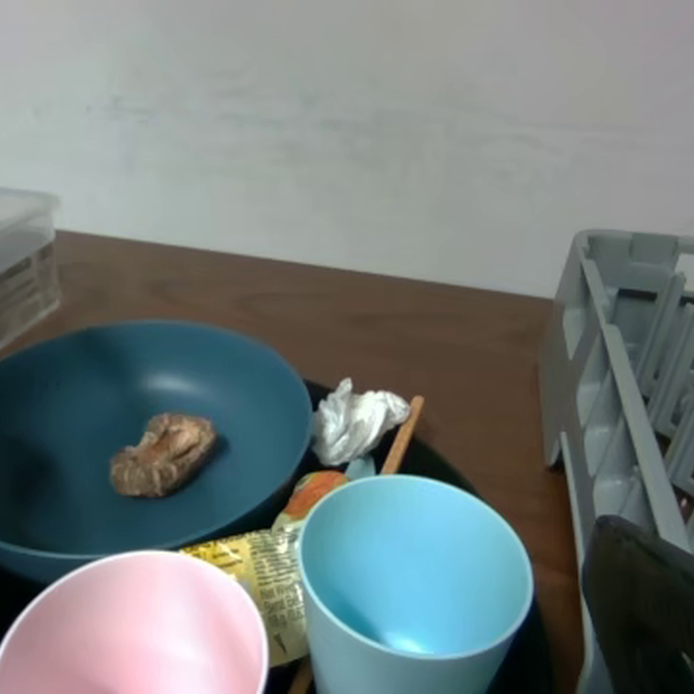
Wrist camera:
<question>Looking at the fingertips, which is closer: the pink cup seen at (145, 625) or the blue plate seen at (29, 432)?</question>
<answer>the pink cup</answer>
